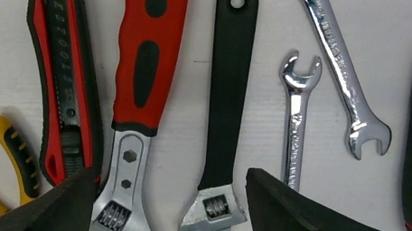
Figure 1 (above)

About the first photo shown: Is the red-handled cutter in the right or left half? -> Left
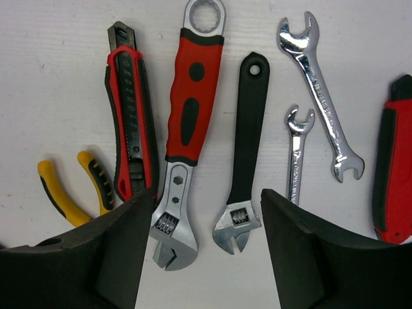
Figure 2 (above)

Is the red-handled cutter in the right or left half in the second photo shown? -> Left
